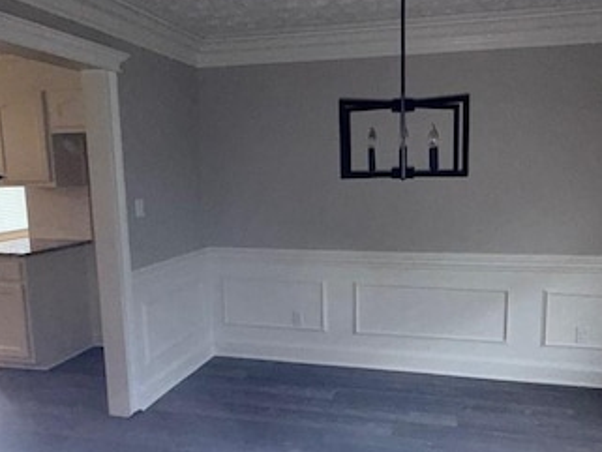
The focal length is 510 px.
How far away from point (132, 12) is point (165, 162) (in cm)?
94

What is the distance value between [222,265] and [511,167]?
226cm

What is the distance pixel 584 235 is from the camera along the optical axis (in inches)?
124

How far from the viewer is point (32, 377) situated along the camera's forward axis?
3876mm

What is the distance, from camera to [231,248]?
13.2 feet

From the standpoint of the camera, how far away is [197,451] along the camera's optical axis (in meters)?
2.78

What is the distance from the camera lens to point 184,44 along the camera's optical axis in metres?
3.64

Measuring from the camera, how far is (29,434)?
10.0ft

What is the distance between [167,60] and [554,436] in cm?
335

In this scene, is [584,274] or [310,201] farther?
[310,201]

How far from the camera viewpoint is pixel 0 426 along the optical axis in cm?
316

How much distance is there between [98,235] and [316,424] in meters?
1.69

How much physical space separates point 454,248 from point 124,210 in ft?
7.04

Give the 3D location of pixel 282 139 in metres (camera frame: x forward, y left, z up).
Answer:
(3.73, 0.12, 0.63)

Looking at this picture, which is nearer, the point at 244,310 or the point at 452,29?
the point at 452,29

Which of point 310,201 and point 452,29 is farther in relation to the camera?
point 310,201

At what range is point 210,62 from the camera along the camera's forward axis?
3.82 metres

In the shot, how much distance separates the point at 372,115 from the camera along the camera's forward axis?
3.47 m

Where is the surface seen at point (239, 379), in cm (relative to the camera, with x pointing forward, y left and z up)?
(366, 42, -109)

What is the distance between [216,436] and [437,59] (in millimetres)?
2696

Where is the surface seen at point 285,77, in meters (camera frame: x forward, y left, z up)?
(3.66, 0.09, 1.06)
